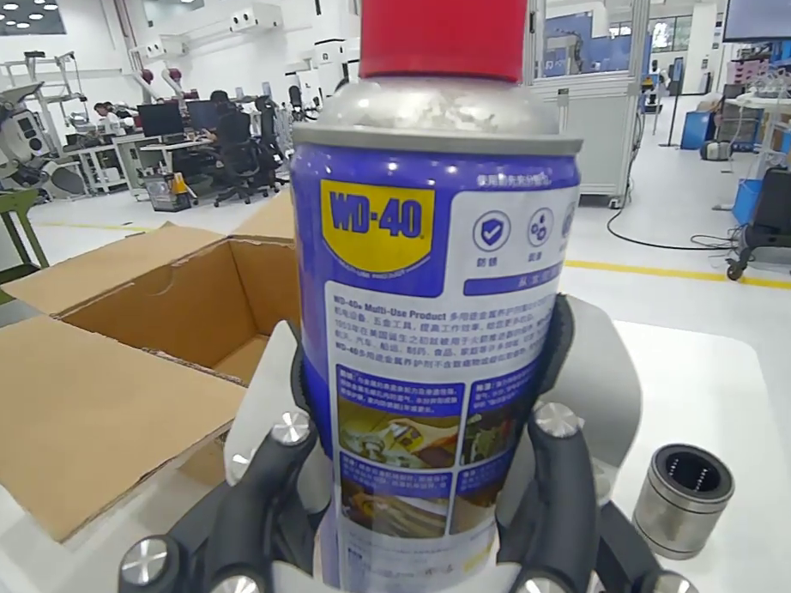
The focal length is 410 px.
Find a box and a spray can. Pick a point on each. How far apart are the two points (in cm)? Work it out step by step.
Box: pixel (132, 329), depth ≈ 44.7 cm
Spray can: pixel (429, 275), depth ≈ 7.3 cm
Gap in the image plane ≈ 31.2 cm
Depth gap = 44.7 − 7.3 = 37.4 cm
Total distance = √(gap in the image plane² + depth gap²) = √(31.2² + 37.4²) = 48.7 cm
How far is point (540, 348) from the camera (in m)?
0.094
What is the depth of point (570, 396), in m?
0.085
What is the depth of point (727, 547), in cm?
29.0
